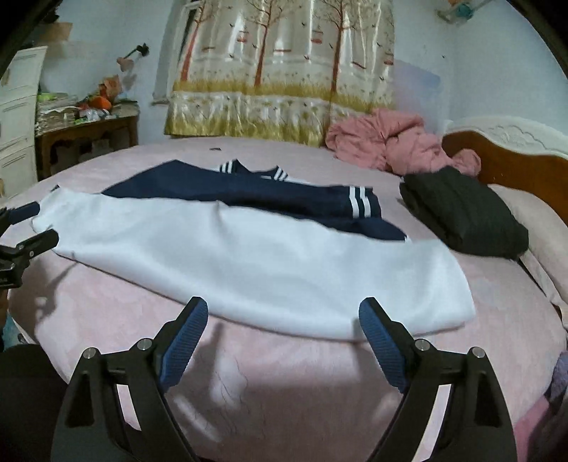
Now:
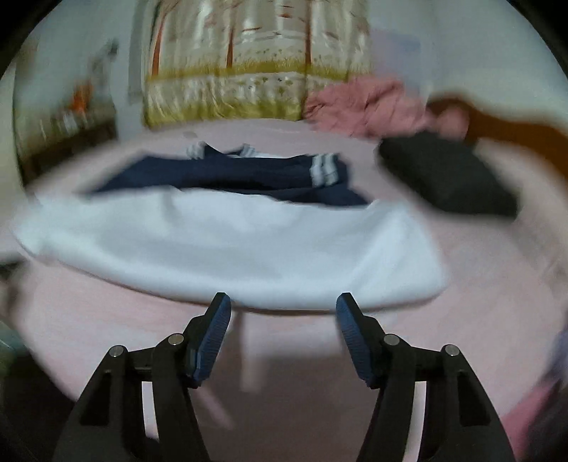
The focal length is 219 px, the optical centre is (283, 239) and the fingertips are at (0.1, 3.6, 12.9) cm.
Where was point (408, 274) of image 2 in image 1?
[445, 303]
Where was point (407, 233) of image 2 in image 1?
[448, 267]
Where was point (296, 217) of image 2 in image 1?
[345, 246]
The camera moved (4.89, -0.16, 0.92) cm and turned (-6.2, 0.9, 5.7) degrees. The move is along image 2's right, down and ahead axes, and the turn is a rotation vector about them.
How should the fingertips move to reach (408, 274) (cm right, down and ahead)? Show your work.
Same point in image 1: (445, 303)
Lens distortion: too large to triangulate
Depth ≈ 13.5 cm
Right of the camera ≈ 8.8 cm
Down from the camera ≈ 2.4 cm
Offset = (right, down, depth) - fingertips = (8.8, 2.4, 13.5) - (0.1, 3.6, 12.9) = (8.7, -1.2, 0.6) cm
Is that point where the fingertips would close? no
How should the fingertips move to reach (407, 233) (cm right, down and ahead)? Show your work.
Same point in image 1: (448, 267)
Lens distortion: too large to triangulate
Depth ≈ 15.0 cm
Right of the camera ≈ 9.6 cm
Down from the camera ≈ -0.5 cm
Offset = (right, down, depth) - fingertips = (9.6, -0.5, 15.0) - (0.1, 3.6, 12.9) = (9.5, -4.1, 2.1) cm
Is that point where the fingertips would close? no
